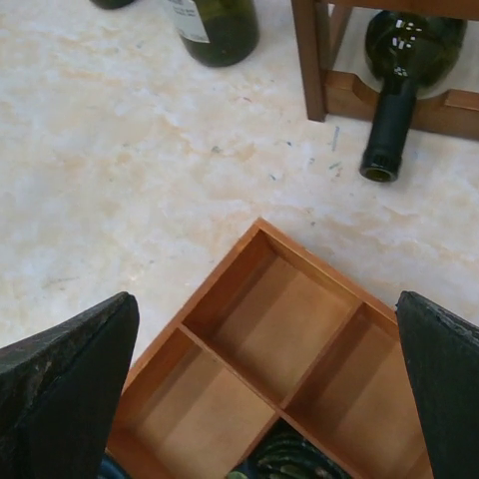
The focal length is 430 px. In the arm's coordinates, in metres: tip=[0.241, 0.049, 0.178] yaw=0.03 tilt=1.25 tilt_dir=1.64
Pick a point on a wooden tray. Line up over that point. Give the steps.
Wooden tray: pixel (274, 349)
Where the gripper would land: (301, 359)
Gap right in the picture ~ -0.019 m
Gap up in the picture ~ 0.007 m
Picture right, in the arm's axes = (cos(yaw), sin(yaw)) = (cos(0.03), sin(0.03)) = (1.000, 0.030)
Picture up, in the arm's axes = (-sin(yaw), cos(yaw)) = (-0.030, 1.000)
Move = gap right * picture right + gap up * picture up = -0.019 * (1.000, 0.030) + 0.007 * (-0.030, 1.000) = (-0.019, 0.006) m
Goal = tip + move = (0.241, 0.049) + (-0.019, 0.006) = (0.222, 0.055) m
Distance to move = sqrt((-0.019)**2 + 0.006**2) = 0.01992 m
Already lined up (within 0.02 m)? 0.01992 < 0.02, so yes
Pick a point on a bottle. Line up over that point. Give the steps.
Bottle: pixel (216, 24)
Where the gripper would land: (301, 359)
Gap right in the picture ~ -0.061 m
Gap up in the picture ~ 0.262 m
Picture right, in the arm's axes = (cos(yaw), sin(yaw)) = (cos(0.03), sin(0.03)) = (1.000, 0.030)
Picture up, in the arm's axes = (-sin(yaw), cos(yaw)) = (-0.030, 1.000)
Move = gap right * picture right + gap up * picture up = -0.061 * (1.000, 0.030) + 0.262 * (-0.030, 1.000) = (-0.069, 0.260) m
Goal = tip + move = (0.241, 0.049) + (-0.069, 0.260) = (0.172, 0.309) m
Distance to move = sqrt((-0.069)**2 + 0.260**2) = 0.269 m
Already lined up (within 0.02 m)? 0.269 >= 0.02, so no
